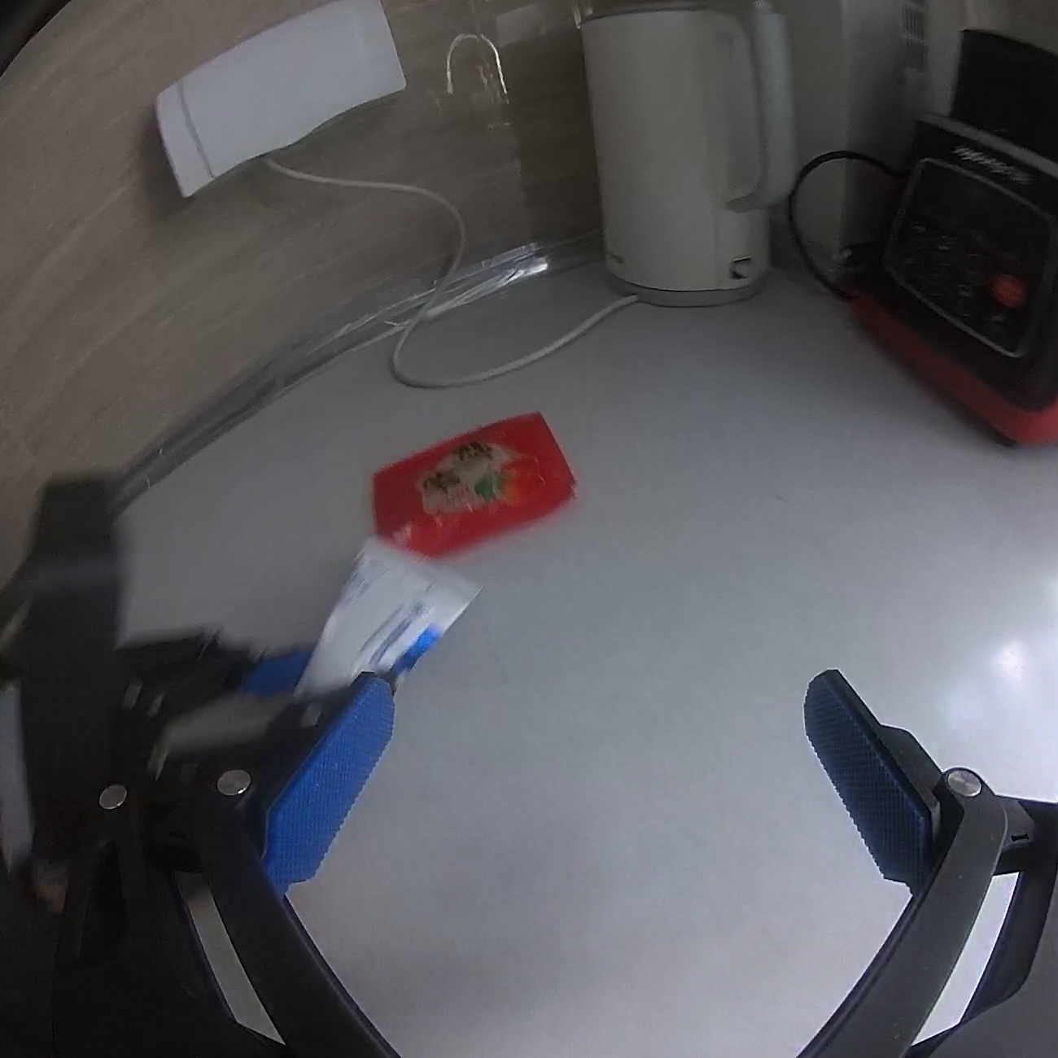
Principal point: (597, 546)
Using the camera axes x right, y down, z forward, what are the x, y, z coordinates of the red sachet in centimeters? (-5.7, -3.0, 26.5)
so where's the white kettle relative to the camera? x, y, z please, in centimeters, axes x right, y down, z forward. (5.7, -27.0, 25.4)
